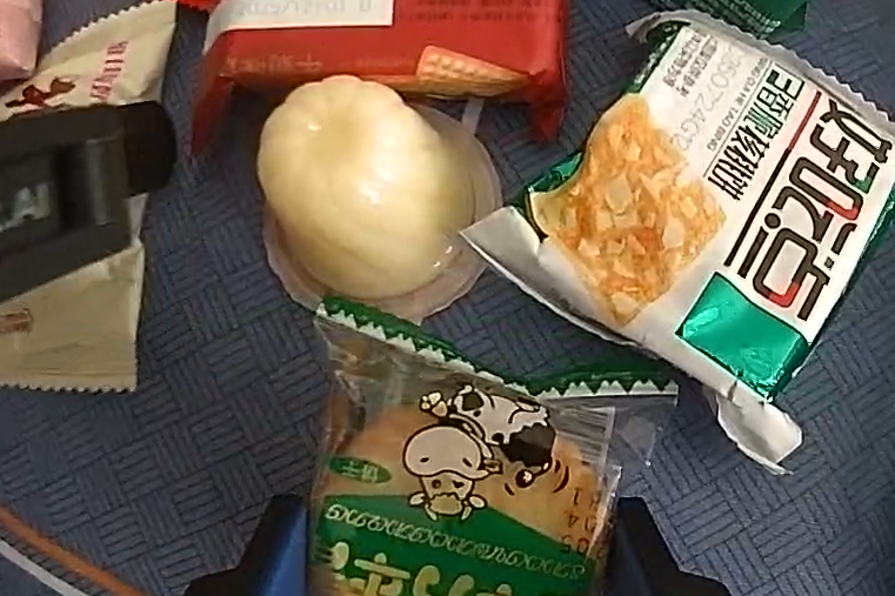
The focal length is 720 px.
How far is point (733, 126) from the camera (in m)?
0.110
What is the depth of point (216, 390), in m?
0.139
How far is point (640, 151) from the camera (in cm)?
11.0
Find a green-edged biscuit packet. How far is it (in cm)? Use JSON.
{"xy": [466, 488], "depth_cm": 10.3}
